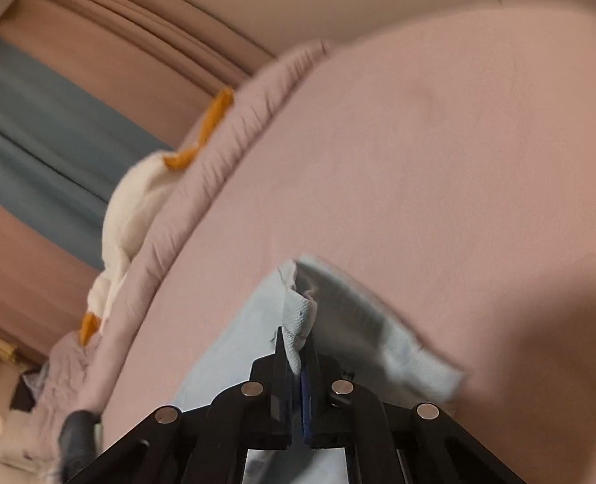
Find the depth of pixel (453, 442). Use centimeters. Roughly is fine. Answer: 5 cm.
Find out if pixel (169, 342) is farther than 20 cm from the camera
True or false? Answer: True.
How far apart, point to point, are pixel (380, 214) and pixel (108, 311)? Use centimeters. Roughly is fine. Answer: 82 cm.
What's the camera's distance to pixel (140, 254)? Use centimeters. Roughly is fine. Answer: 60 cm.
